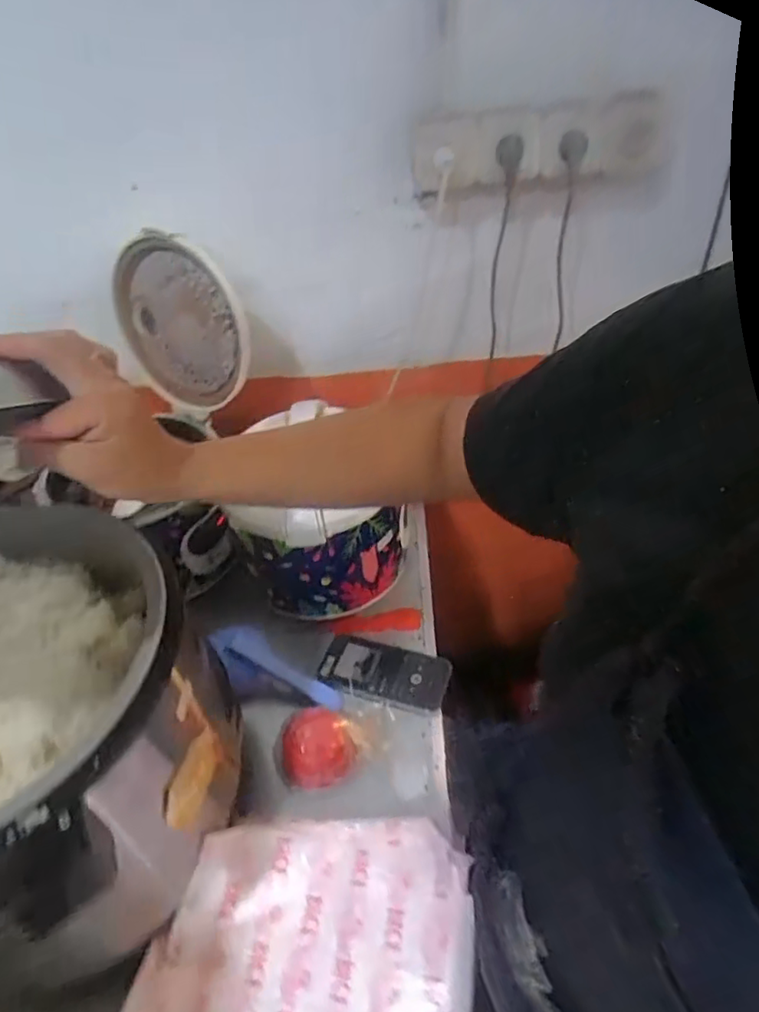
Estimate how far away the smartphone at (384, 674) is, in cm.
81.8
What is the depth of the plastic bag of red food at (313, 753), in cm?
73.0
